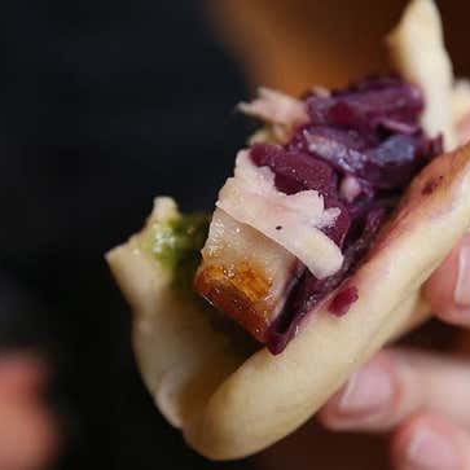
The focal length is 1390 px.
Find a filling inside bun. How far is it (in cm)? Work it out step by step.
Pixel: (311, 201)
Edges: (228, 317), (394, 77)
Size in pixels = √((394 - 228)² + (317 - 77)²) = 292 px
Real size ≈ 5.3 cm
Distance from the camera = focal length × real size / size in pixels = 1390 × 5.3 / 292 = 25.2 cm
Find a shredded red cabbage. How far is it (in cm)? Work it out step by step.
Pixel: (339, 154)
Edges: (280, 351), (389, 77)
Size in pixels = √((389 - 280)² + (351 - 77)²) = 295 px
Real size ≈ 5.6 cm
Distance from the camera = focal length × real size / size in pixels = 1390 × 5.6 / 295 = 26.4 cm
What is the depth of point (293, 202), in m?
0.24
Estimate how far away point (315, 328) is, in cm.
24.9
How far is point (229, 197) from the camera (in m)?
0.24
